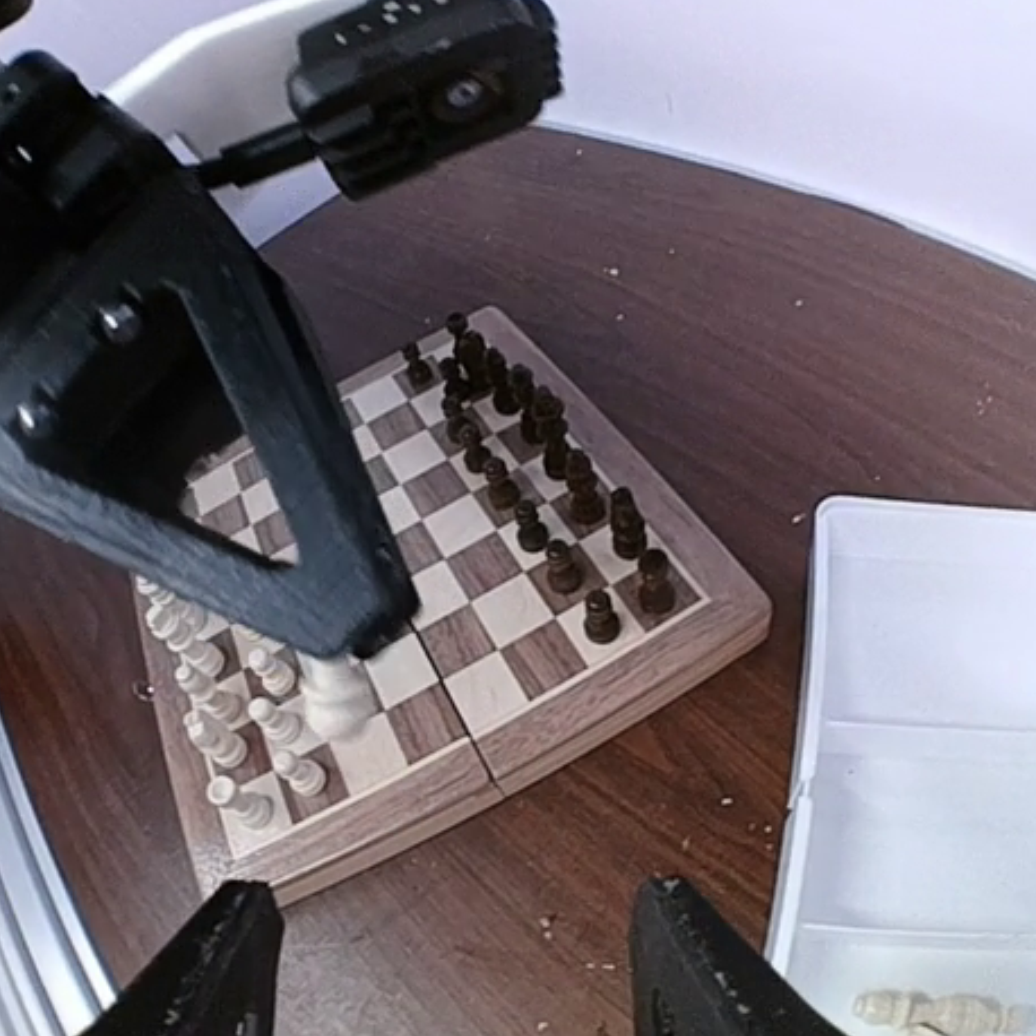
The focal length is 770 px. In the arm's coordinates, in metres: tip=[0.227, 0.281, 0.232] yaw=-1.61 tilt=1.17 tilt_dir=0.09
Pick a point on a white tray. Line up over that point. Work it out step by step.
White tray: pixel (969, 838)
Spot straight below the gripper: (616, 1014)
Gap right in the image ~ 0.154 m
Gap up in the image ~ 0.040 m
Image right, in the arm's axes = (cos(yaw), sin(yaw)) = (cos(-1.61), sin(-1.61)) = (-0.039, -0.999)
Image up, in the arm's axes = (-sin(yaw), cos(yaw)) = (0.999, -0.039)
Move = gap right * image right + gap up * image up = 0.154 * (-0.039, -0.999) + 0.040 * (0.999, -0.039) = (0.034, -0.155) m
Target = tip + move = (0.227, 0.281) + (0.034, -0.155) = (0.261, 0.126) m
Distance to move = sqrt(0.034**2 + (-0.155)**2) = 0.159 m
Lined up to begin with (within 0.02 m)? 0.159 >= 0.02, so no
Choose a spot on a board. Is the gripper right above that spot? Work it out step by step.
Board: pixel (498, 691)
Spot straight below the gripper: (616, 1014)
Gap right in the image ~ -0.035 m
Gap up in the image ~ 0.140 m
Image right, in the arm's axes = (cos(yaw), sin(yaw)) = (cos(-1.61), sin(-1.61)) = (-0.039, -0.999)
Image up, in the arm's axes = (-sin(yaw), cos(yaw)) = (0.999, -0.039)
Move = gap right * image right + gap up * image up = -0.035 * (-0.039, -0.999) + 0.140 * (0.999, -0.039) = (0.141, 0.030) m
Target = tip + move = (0.227, 0.281) + (0.141, 0.030) = (0.368, 0.311) m
Distance to move = sqrt(0.141**2 + 0.030**2) = 0.144 m
Lined up (within 0.02 m)? 0.144 >= 0.02, so no
